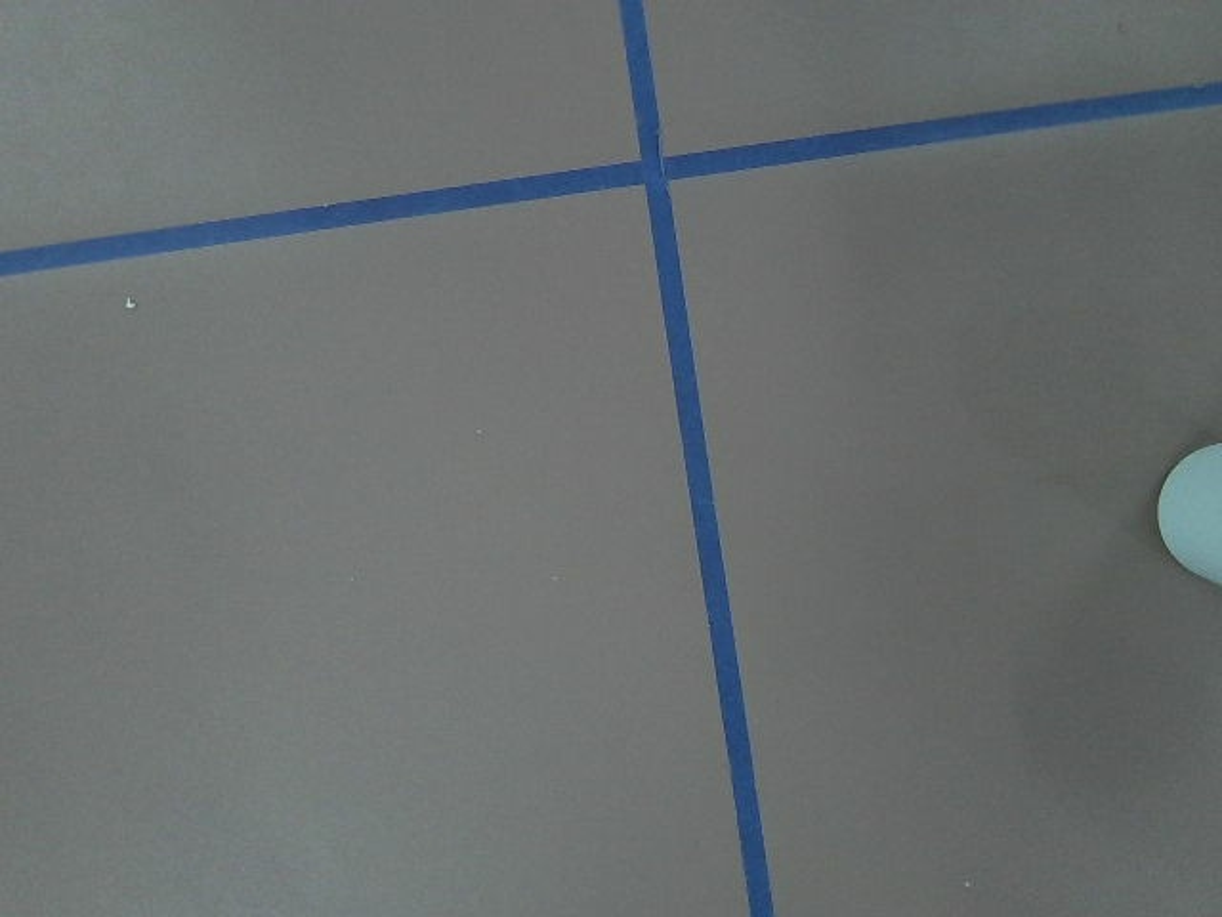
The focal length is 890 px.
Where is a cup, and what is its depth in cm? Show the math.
Position in the image: (1196, 512)
Endpoints: (1188, 455), (1188, 570)
Size in pixels = 570 - 455 = 115 px
Real size ≈ 4.7 cm
Distance = focal length × real size / size in pixels = 890 × 4.7 / 115 = 36.4 cm
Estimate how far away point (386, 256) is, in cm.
37.2
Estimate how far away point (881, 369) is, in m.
0.376
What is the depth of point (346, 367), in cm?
37.3
